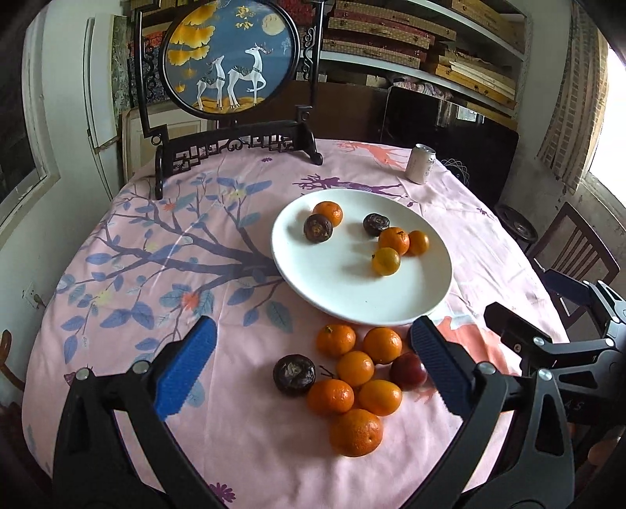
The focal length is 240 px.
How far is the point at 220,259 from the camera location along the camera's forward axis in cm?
30.7

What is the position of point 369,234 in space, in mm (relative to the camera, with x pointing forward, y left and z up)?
(362, -86, 21)

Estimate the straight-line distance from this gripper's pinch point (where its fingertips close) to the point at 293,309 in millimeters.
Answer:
141

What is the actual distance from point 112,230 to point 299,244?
0.34m

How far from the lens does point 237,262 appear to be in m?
0.31

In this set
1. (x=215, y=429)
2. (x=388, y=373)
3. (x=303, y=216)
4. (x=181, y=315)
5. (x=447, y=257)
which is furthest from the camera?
(x=303, y=216)

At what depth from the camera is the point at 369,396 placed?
0.18 meters

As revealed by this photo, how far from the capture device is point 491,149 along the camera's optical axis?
107.6cm

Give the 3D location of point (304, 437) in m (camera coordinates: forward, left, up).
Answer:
(0.164, 0.008, -0.167)

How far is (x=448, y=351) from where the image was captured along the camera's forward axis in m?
0.08

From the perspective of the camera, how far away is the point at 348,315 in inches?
8.93

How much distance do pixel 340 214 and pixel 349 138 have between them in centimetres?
96.0

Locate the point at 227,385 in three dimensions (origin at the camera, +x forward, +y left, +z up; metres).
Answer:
(0.192, 0.082, -0.131)

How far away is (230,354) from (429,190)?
0.52m

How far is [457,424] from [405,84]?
1421 mm

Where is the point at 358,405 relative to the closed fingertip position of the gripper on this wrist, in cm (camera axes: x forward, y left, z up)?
(4.8, -4.1, -10.5)

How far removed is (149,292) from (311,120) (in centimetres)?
109.9

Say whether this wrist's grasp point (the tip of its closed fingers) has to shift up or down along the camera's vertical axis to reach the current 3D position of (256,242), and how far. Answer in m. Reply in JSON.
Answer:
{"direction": "up", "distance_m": 0.042}

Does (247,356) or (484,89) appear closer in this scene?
(247,356)

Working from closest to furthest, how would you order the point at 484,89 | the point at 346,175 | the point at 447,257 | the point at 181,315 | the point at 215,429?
the point at 215,429 < the point at 181,315 < the point at 447,257 < the point at 346,175 < the point at 484,89

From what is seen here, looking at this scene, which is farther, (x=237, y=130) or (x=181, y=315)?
(x=237, y=130)

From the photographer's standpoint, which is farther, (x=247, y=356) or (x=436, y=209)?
(x=436, y=209)

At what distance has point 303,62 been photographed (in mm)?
425

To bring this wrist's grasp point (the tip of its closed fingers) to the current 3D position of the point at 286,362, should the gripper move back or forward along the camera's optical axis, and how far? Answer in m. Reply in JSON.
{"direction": "forward", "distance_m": 0.072}

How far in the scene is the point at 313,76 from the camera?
1.483ft

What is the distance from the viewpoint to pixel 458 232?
400mm

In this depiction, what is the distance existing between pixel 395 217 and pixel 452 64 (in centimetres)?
119.5
